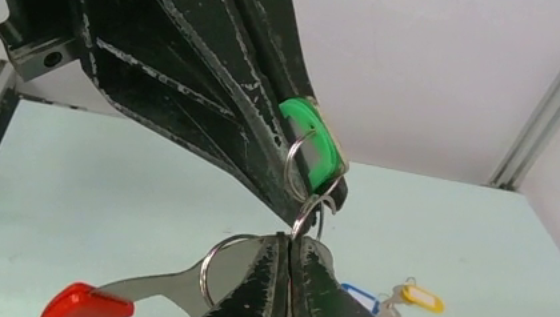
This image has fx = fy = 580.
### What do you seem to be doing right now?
I seem to be handling keys or key tags by their metal rings.

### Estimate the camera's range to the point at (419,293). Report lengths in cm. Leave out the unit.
59.7

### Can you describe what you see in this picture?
Black gripper parts with worn edges are close to metal rings and a green plastic tag, with red, blue and yellow tagged items lying on a pale surface.

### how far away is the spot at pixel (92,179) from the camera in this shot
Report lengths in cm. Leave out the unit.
59.7

